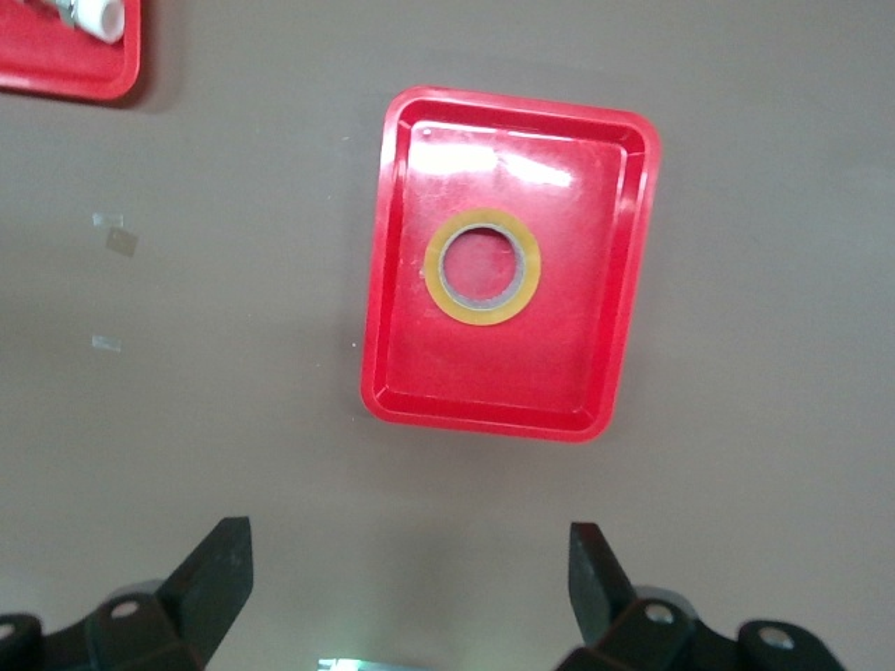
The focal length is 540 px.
the tape at (x=492, y=311) offset left or right of the jaws (centimetres): 5.6 right
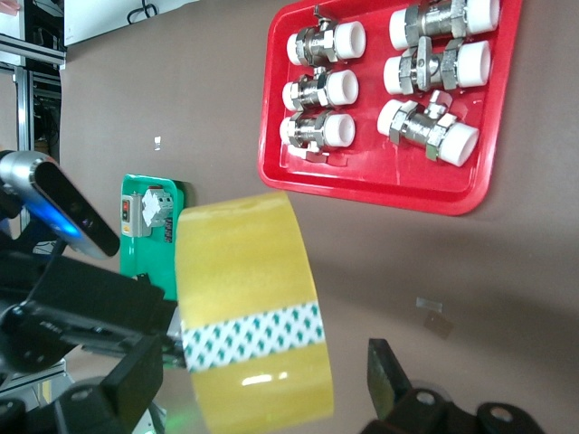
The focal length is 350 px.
the plain red tray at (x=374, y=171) offset left or right of the jaws (centimetres): 12.0 right
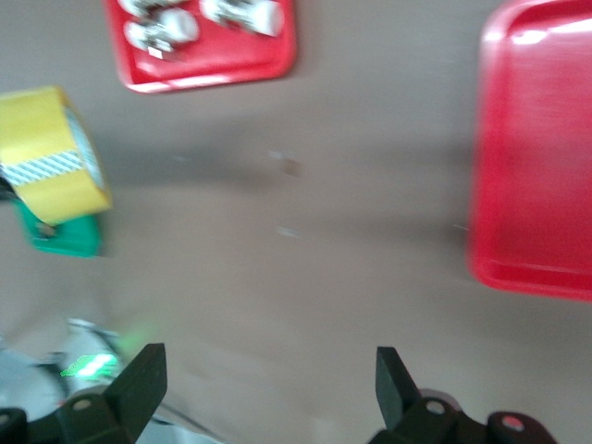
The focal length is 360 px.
the plain red tray at (x=531, y=227) offset left or right of the jaws (centimetres): 30.3 right
